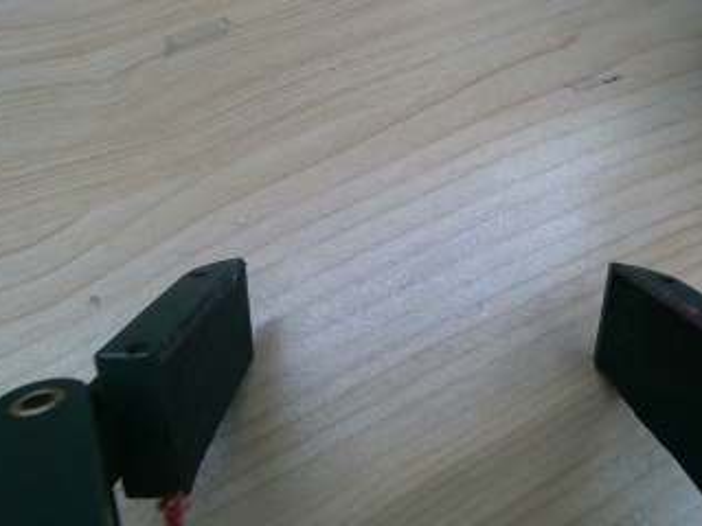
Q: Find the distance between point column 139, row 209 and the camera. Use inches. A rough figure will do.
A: I'd say 5 inches.
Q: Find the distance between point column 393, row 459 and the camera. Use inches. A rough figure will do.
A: I'd say 4 inches.
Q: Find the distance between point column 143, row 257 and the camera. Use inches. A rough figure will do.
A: I'd say 5 inches.
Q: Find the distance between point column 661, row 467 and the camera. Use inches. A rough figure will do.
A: I'd say 4 inches.
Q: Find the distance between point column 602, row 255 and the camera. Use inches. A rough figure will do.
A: I'd say 4 inches.
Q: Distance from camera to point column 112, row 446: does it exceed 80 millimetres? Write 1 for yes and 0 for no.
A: 0
